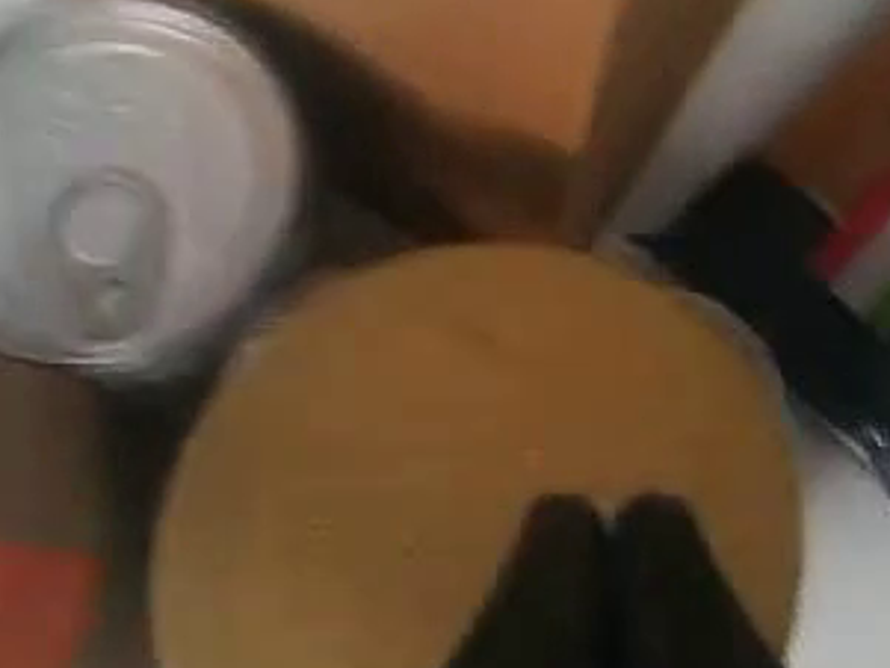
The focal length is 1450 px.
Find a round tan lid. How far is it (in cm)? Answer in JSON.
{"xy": [365, 465], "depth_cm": 21.2}
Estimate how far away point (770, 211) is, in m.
0.371
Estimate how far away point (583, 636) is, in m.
0.092
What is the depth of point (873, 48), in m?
0.392
